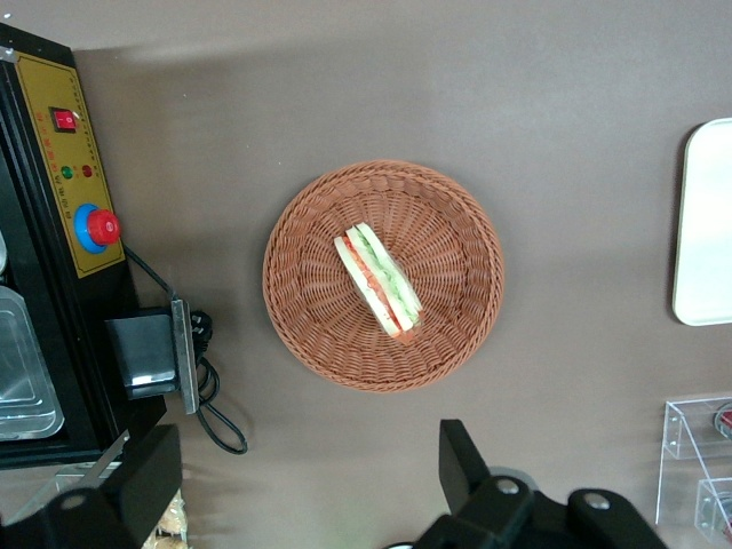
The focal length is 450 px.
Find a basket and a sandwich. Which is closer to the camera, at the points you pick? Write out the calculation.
Basket: at (310, 332), depth ≈ 58.8 cm
Sandwich: at (378, 280), depth ≈ 50.1 cm
Compare the depths: 50.1 < 58.8
Answer: sandwich
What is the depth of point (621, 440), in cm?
66.2
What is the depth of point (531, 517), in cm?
9.8
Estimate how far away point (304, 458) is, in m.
0.679
